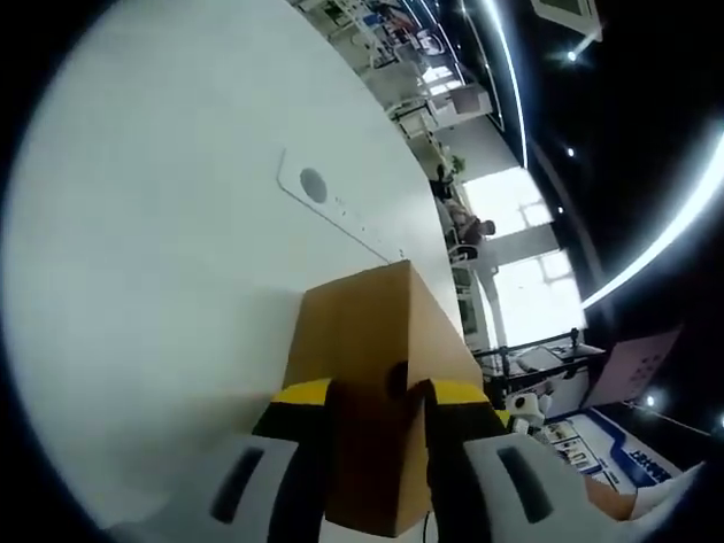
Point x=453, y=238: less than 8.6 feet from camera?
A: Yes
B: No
B
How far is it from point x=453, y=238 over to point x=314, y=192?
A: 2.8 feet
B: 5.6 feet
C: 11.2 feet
C
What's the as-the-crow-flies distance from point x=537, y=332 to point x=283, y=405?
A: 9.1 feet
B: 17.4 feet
B
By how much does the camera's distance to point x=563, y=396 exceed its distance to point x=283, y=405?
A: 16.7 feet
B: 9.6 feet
B
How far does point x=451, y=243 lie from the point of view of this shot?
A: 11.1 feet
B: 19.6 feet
A
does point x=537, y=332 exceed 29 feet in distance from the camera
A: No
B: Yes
A
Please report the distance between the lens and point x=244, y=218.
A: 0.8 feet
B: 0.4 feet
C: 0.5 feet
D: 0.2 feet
C
